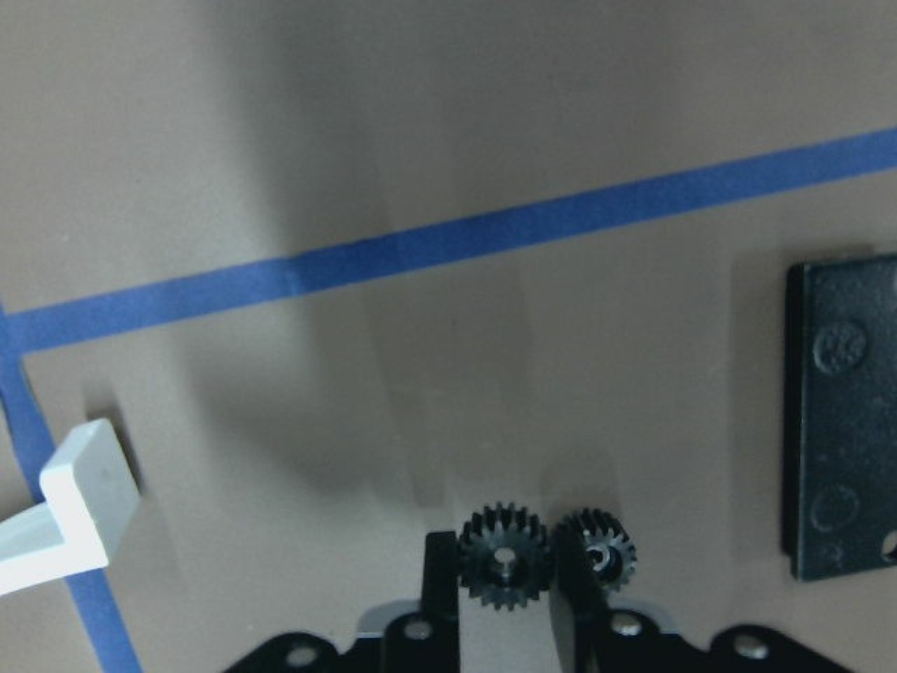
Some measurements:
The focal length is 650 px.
The width across the gear at (502, 543) works out to 2.0 cm.
The depth at the gear at (502, 543) is 14.4 cm.
